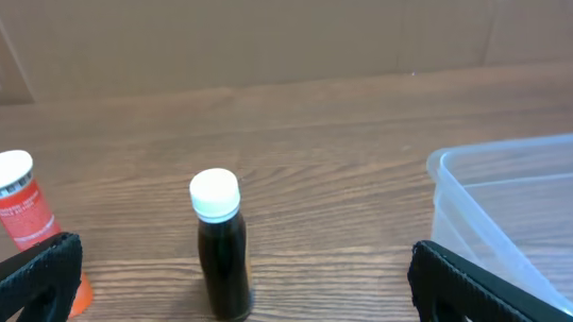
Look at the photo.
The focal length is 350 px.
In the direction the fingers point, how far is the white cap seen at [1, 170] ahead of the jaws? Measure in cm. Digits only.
10.3
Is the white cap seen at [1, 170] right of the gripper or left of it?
left
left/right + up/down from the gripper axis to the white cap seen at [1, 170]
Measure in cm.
14.6 left, 3.9 down
